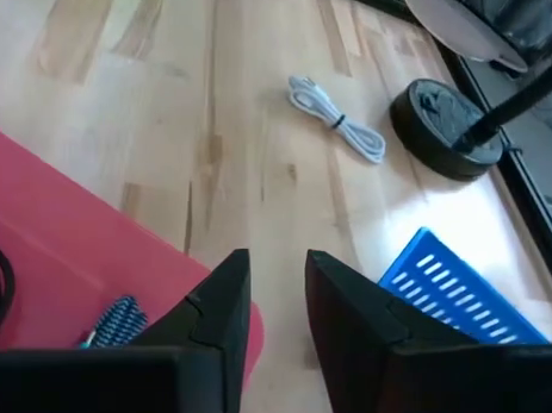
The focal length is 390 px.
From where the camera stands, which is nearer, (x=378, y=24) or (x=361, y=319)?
(x=361, y=319)

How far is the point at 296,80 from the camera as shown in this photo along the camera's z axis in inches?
14.47

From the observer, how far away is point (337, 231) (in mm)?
309

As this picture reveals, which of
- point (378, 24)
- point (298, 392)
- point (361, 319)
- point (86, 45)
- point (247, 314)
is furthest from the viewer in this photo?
point (378, 24)

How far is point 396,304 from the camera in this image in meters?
0.073

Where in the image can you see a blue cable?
(113,319)

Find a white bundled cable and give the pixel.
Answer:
(337, 117)

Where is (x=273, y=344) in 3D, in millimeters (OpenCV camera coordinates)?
(-2, 83, 236)

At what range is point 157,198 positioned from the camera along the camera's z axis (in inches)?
10.10

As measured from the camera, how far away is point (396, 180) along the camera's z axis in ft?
1.238

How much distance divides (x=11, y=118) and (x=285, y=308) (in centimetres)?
21.9

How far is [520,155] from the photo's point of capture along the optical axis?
1.533 ft

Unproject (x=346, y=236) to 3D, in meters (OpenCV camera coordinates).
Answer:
(0.054, 0.023, 0.310)

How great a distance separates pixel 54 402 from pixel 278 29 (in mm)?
466

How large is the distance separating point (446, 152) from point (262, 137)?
0.193 meters

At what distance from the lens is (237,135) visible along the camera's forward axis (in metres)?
0.322

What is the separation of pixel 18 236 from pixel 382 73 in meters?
0.432

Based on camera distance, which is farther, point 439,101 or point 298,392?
point 439,101

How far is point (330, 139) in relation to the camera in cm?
37.0
